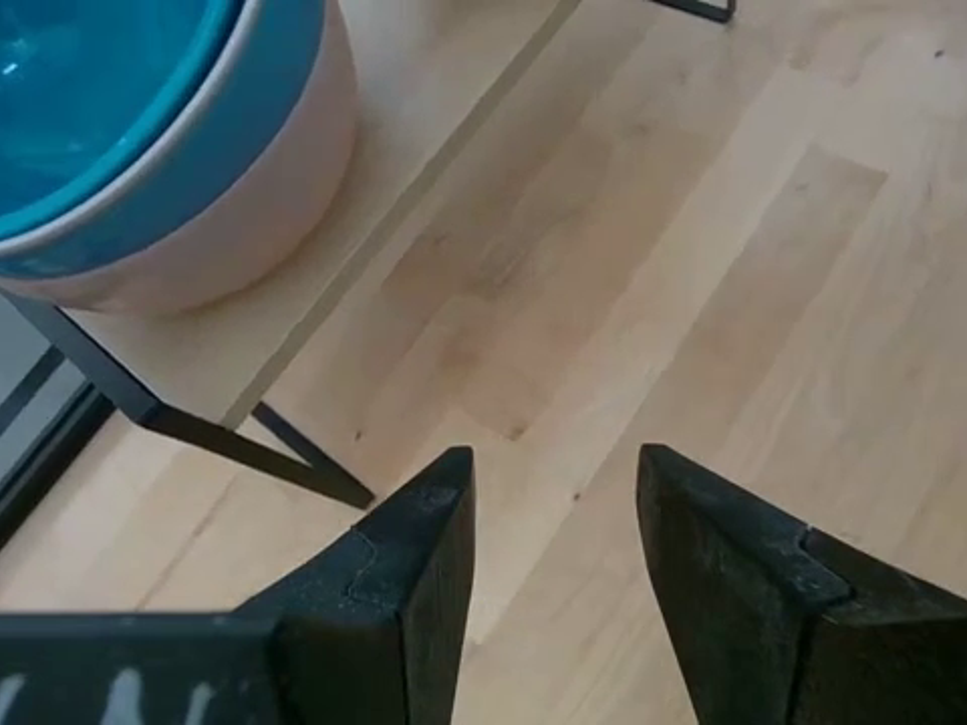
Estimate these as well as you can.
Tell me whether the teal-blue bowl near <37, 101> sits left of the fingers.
yep

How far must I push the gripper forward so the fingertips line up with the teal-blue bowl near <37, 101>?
~0.154 metres

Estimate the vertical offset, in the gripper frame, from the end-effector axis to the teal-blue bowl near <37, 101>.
up 0.067 metres

